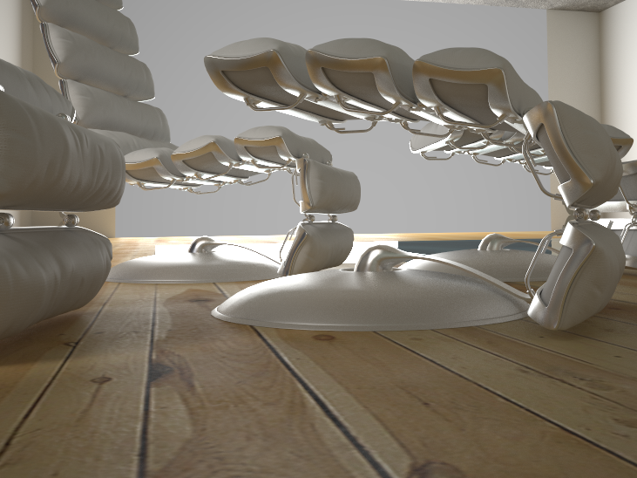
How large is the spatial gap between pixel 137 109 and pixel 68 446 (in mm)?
1820

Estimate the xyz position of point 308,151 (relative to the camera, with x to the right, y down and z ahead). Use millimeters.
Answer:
(-28, -238, 2088)

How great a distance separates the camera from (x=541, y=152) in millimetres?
1976

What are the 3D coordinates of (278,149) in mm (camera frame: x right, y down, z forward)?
(-97, -218, 1877)

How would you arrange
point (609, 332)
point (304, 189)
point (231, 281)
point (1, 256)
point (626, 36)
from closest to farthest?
point (1, 256), point (609, 332), point (304, 189), point (231, 281), point (626, 36)

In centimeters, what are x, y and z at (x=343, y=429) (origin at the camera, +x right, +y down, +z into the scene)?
(2, 14, 58)

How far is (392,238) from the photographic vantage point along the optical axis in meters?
5.98

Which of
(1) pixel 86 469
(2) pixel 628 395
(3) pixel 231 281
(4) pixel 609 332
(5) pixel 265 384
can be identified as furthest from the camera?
(3) pixel 231 281

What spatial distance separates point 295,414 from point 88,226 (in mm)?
7087

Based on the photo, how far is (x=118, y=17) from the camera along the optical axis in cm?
236

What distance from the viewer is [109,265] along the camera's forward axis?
1.30m

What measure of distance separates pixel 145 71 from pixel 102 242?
49.3 inches

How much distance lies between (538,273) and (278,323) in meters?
0.95

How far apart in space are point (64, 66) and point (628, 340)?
5.22 feet

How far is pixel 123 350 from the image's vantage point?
0.95 metres

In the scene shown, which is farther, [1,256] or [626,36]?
[626,36]

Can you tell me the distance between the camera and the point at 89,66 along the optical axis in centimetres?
210

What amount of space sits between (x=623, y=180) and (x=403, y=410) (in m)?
1.56

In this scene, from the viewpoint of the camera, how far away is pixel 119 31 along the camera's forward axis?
2362 millimetres

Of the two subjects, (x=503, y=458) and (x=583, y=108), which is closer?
(x=503, y=458)

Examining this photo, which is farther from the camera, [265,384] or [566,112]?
[566,112]

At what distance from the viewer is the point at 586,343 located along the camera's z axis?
937mm

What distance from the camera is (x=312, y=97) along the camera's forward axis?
122cm
